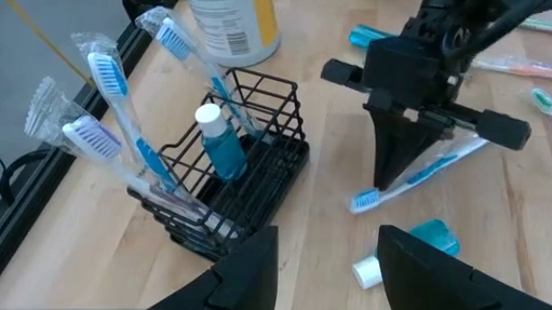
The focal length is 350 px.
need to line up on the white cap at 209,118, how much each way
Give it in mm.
The offset is 83 mm left and 1 mm up.
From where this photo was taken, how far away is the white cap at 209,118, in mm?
I'd say 295 mm.
